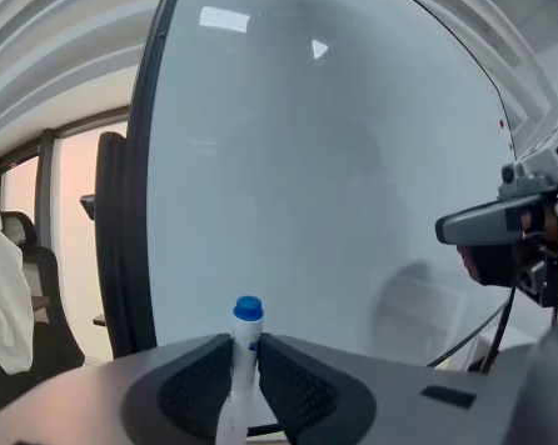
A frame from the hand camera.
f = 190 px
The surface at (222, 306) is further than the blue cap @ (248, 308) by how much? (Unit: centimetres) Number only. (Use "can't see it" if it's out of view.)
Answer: 4.6
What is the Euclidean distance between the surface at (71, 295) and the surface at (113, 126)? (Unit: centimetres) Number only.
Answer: 115.8
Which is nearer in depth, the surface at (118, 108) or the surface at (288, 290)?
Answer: surface at (288, 290)
